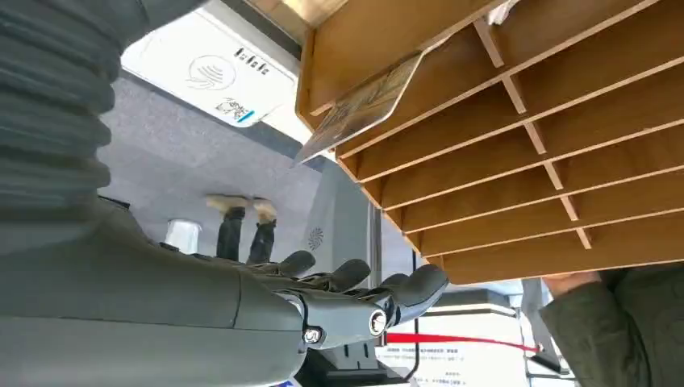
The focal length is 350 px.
**Question:** Between pixel [294, 49] and the white card reader at [206, 69], what's the distance? Report lengths in inches.
**Answer:** Somewhere around 2 inches.

**Question:** Between pixel [347, 105] and pixel [439, 120], what's the distance? Report lengths in inches.
**Answer:** Somewhere around 2 inches.

**Question:** Between pixel [327, 237] and pixel [335, 365], what's the distance? Report lengths in inches.
**Answer:** Somewhere around 17 inches.

